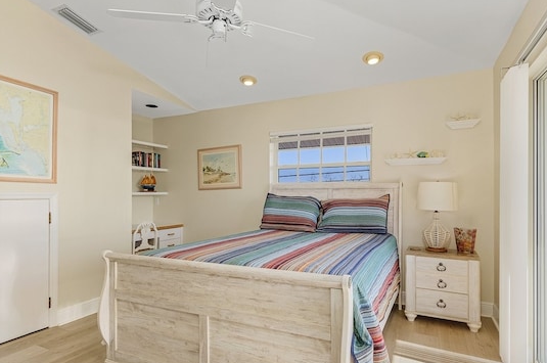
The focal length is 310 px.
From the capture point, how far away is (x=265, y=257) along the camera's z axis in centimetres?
172

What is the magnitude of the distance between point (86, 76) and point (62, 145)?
2.47 feet

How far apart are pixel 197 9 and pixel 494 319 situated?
3.46 m

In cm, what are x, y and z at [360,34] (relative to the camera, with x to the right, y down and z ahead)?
(75, -127, 266)

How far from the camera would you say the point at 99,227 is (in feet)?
10.6

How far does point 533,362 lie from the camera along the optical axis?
6.38ft

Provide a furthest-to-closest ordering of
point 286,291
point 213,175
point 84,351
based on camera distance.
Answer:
point 213,175 > point 84,351 > point 286,291

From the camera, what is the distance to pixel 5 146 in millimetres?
2553

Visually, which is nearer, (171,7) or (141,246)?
(171,7)

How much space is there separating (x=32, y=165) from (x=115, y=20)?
1465 millimetres

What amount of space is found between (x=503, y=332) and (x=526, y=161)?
1.12m

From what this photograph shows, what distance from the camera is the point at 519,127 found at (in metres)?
1.81

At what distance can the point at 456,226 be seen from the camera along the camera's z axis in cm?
293

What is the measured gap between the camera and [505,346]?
186 centimetres

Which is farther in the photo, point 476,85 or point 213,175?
point 213,175

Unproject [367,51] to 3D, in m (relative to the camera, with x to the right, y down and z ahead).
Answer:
(0.88, -1.21, 2.87)

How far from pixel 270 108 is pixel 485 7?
2.40 meters

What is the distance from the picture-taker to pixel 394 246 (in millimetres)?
2773

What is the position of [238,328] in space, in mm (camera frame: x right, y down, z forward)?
(-172, 736, 1498)

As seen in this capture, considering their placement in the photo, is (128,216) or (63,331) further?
(128,216)

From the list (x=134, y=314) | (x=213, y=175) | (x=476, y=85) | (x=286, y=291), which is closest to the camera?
(x=286, y=291)

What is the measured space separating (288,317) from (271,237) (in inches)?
49.6

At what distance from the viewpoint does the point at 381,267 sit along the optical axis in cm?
204
